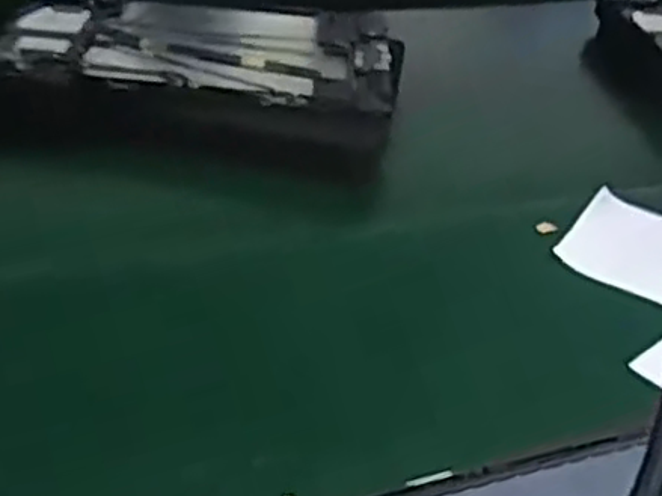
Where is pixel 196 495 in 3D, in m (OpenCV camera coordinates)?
(-0.076, 0.139, 0.497)

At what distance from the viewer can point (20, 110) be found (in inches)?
19.04

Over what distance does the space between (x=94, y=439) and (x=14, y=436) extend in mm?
45

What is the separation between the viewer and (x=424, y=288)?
1.699ft

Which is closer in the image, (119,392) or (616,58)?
(119,392)

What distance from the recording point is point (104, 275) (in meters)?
0.51

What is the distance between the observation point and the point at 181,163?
0.50m

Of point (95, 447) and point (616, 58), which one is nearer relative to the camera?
point (95, 447)

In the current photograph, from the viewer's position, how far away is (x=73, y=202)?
1.640 feet

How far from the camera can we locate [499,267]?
496 mm

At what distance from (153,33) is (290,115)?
121 millimetres

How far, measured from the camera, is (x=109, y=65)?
506 millimetres

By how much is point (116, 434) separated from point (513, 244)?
0.24 meters

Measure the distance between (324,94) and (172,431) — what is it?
0.686 feet

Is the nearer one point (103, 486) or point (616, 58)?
point (103, 486)

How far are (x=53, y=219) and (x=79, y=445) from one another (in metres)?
0.13

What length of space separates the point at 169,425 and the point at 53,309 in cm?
9.3

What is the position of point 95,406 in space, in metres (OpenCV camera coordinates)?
(-0.131, 0.088, 0.486)

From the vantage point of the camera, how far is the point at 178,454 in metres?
0.50

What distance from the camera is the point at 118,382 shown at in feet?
1.63

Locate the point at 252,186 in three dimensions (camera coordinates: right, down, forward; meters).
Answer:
(-0.045, -0.035, 0.502)
